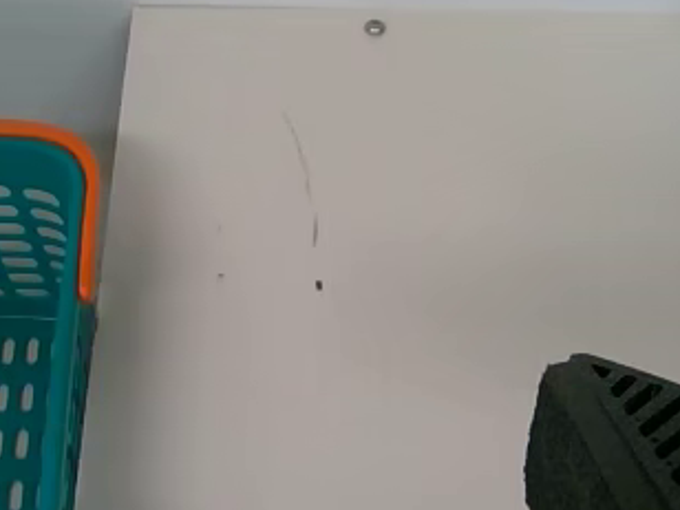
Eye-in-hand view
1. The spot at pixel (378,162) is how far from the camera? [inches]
21.6 inches
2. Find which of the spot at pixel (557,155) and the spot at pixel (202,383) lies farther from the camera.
the spot at pixel (557,155)
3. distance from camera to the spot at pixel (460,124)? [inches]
22.4 inches
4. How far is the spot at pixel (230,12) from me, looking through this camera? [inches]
23.7 inches
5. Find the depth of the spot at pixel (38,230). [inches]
21.7 inches
